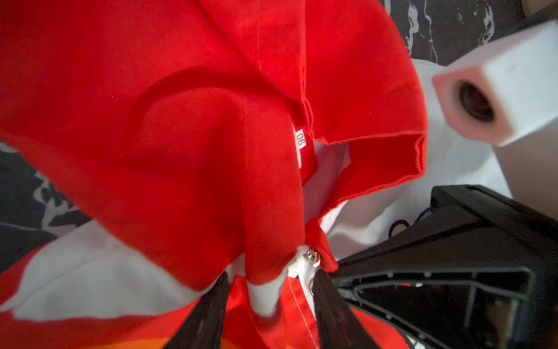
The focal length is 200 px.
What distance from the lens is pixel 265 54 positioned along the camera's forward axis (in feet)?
0.26

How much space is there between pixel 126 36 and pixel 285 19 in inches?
2.69

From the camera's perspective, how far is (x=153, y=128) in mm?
84

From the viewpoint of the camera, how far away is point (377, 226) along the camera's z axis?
5.25 inches

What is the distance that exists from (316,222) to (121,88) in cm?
11.0

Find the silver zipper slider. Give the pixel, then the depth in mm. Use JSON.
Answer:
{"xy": [312, 256], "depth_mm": 92}

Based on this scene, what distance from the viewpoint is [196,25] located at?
8.6 centimetres

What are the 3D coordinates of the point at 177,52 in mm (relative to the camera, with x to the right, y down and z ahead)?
(-43, -49, 86)

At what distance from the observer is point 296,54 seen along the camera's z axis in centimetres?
7.8

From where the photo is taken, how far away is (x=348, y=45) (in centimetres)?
8.6

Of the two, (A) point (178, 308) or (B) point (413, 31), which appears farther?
(B) point (413, 31)

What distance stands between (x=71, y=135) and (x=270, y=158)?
0.08 m

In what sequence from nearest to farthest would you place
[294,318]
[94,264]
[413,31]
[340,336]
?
1. [340,336]
2. [94,264]
3. [294,318]
4. [413,31]

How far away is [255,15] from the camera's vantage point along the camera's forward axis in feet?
0.25

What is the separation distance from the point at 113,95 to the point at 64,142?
0.03 meters

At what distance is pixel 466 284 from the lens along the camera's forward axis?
8.0cm

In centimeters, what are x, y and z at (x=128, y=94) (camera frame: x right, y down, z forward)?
(-6.2, -3.0, 8.3)

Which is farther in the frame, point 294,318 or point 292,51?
point 294,318
